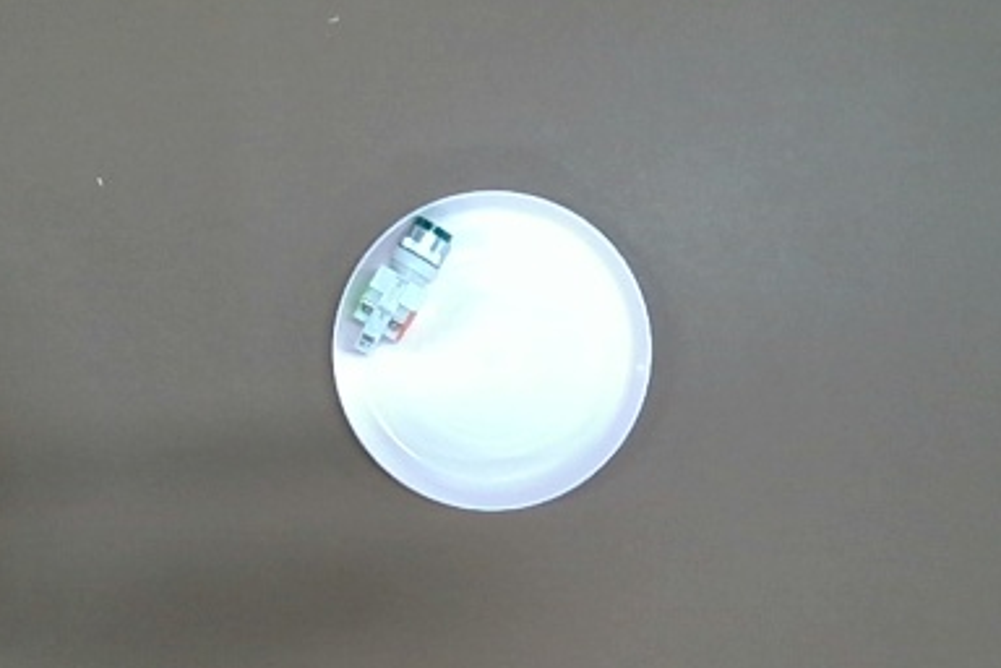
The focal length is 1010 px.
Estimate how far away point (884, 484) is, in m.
0.603
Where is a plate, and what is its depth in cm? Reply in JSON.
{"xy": [509, 395], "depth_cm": 60.2}
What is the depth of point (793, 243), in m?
0.587
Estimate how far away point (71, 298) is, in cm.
60.6
